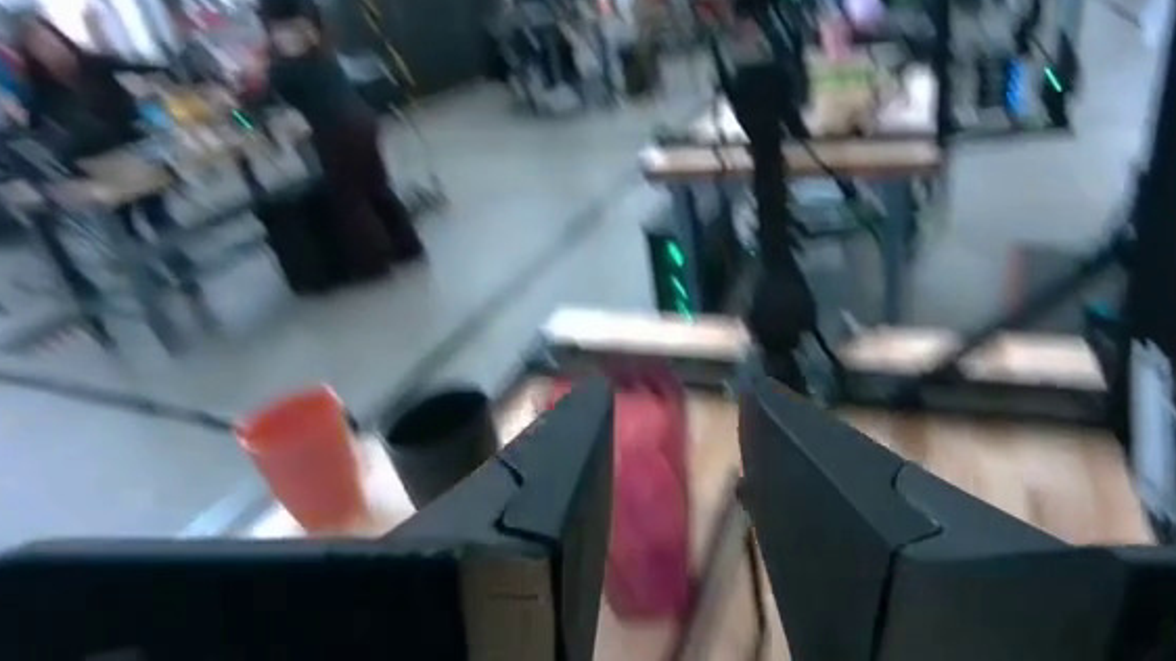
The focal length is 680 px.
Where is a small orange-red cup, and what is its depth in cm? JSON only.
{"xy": [298, 459], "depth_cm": 52.0}
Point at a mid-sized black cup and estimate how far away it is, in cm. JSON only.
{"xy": [442, 411], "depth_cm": 49.7}
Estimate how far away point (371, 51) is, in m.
4.873
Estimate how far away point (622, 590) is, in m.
0.428
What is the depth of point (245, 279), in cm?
404.7
